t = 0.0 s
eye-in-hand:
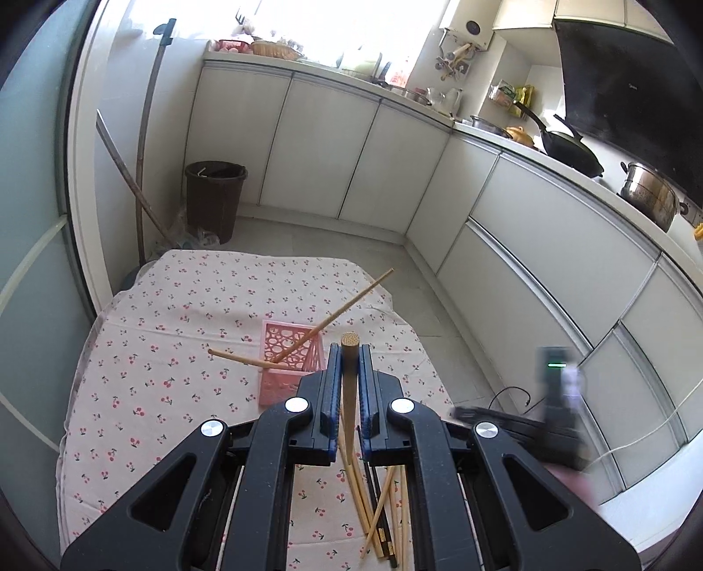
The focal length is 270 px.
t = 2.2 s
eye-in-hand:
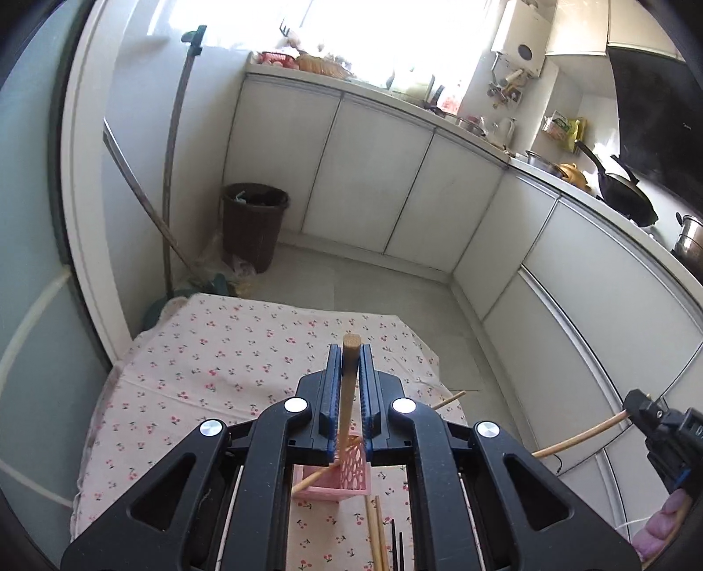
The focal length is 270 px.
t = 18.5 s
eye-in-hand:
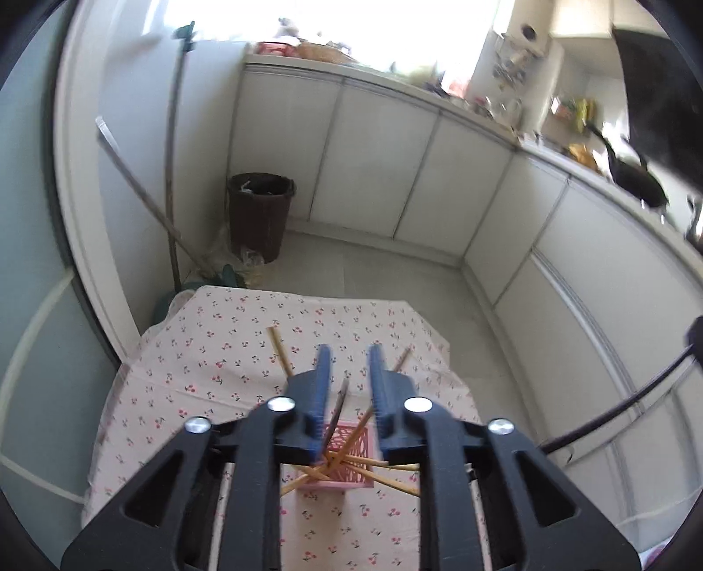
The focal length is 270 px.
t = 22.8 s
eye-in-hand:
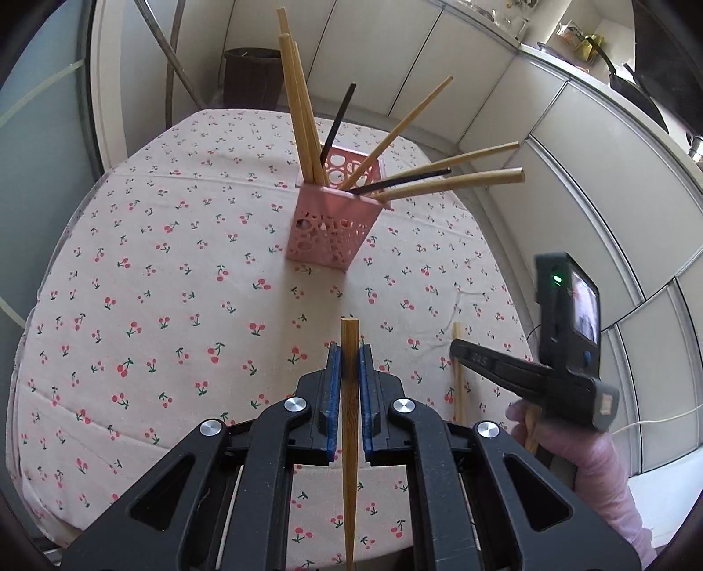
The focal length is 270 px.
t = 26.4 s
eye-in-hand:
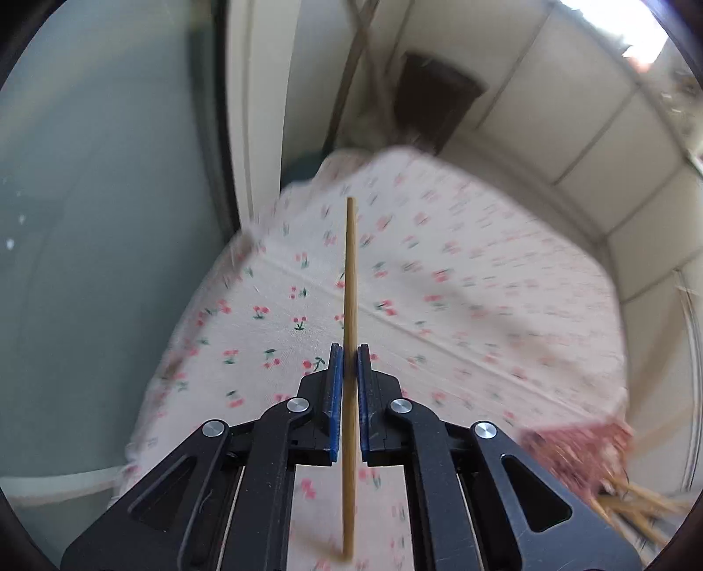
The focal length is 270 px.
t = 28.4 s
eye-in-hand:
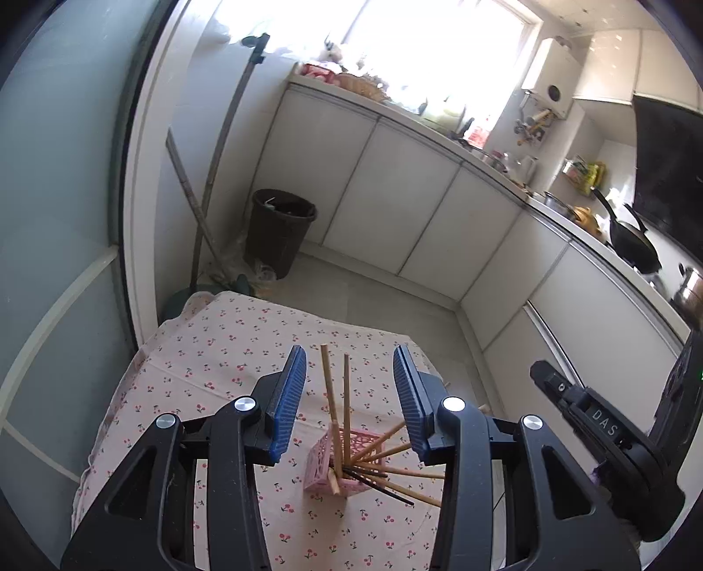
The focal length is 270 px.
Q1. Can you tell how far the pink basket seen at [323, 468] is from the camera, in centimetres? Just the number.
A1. 25.6

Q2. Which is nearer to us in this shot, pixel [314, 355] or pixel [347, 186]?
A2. pixel [314, 355]

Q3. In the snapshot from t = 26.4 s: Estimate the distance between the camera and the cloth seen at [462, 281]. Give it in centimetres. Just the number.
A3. 24.4

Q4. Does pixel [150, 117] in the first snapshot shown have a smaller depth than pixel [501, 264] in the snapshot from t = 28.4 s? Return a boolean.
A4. True

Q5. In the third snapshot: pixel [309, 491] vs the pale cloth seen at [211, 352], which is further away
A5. pale cloth seen at [211, 352]

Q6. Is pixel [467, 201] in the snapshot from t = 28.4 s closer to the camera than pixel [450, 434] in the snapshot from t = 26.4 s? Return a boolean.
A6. False

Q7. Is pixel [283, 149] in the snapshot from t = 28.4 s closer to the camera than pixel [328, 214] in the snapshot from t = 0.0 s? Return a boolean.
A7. True

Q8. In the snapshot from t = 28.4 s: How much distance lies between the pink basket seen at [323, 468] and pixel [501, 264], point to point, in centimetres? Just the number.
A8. 122.4

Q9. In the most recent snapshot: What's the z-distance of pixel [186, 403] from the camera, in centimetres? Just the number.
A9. 31.7

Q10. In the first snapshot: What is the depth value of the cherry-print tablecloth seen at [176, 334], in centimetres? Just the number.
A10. 36.5

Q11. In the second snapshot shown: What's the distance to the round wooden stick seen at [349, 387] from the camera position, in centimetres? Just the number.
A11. 11.9

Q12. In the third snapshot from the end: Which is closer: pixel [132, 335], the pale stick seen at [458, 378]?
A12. pixel [132, 335]

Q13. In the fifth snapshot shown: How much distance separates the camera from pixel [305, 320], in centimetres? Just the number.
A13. 19.9

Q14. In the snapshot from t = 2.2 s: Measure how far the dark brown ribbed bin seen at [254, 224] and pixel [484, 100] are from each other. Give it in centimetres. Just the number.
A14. 157.3

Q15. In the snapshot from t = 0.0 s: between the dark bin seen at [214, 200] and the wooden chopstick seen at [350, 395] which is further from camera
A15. dark bin

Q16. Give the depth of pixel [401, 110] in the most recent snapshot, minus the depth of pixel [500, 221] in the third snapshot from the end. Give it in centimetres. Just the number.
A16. 39.6

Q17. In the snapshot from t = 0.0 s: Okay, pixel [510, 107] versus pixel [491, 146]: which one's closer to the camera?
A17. pixel [491, 146]

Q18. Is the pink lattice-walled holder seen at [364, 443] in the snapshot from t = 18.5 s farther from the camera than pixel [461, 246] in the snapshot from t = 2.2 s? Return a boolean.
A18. False

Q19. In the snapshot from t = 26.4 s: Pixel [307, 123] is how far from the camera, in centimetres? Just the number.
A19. 49.0

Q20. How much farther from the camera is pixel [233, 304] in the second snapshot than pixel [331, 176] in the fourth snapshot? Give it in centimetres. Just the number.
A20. 24.3

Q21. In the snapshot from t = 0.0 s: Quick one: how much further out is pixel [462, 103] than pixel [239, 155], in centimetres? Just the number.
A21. 37.8

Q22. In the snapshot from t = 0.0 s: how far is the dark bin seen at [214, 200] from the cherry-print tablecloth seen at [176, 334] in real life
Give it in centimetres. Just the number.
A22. 67.0

